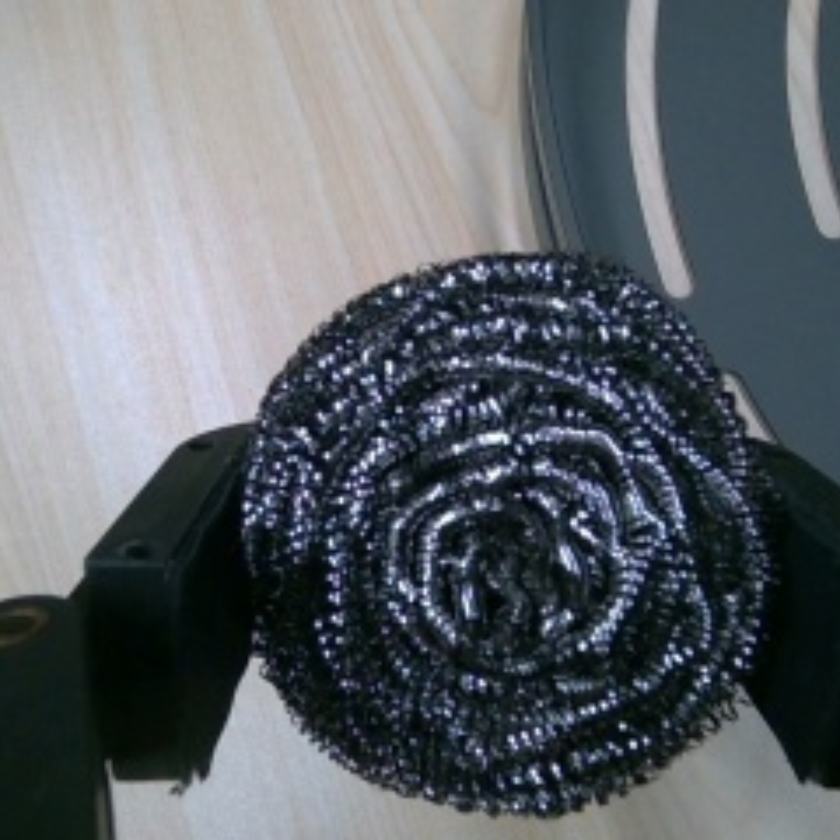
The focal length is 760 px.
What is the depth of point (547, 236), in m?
0.19
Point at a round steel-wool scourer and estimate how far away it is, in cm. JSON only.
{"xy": [509, 488], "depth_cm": 6.2}
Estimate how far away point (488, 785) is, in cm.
6.9
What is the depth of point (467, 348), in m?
0.06
